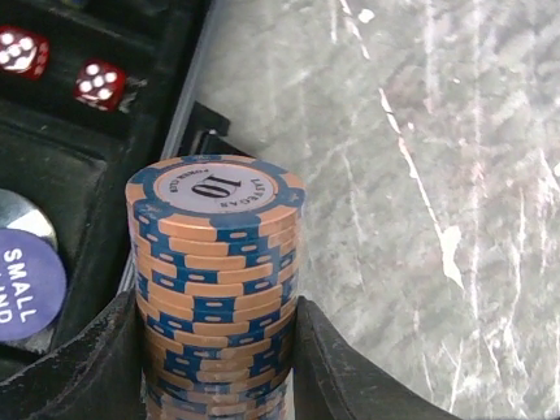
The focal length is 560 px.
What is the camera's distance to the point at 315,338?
10.9 cm

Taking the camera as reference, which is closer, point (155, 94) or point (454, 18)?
point (155, 94)

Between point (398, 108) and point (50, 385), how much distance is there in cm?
25.3

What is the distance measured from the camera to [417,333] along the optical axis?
306 millimetres

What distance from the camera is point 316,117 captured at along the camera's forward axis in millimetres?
289

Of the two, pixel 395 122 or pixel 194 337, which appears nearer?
pixel 194 337

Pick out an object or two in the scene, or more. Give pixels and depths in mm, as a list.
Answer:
- blue round disc [7,285]: 228 mm

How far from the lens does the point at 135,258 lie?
119 mm

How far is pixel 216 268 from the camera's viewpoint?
0.110m

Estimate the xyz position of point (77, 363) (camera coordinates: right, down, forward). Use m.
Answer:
(-0.034, 0.026, 0.092)

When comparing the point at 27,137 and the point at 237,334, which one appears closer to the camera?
the point at 237,334

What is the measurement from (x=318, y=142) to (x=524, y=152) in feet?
0.399

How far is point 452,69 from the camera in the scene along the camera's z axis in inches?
12.23

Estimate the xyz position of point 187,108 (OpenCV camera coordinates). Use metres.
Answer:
(-0.036, -0.039, 0.220)

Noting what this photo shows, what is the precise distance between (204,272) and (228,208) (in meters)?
0.014

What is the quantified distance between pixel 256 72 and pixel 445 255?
14.1 cm

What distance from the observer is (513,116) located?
322 mm

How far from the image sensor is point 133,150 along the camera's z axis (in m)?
0.222
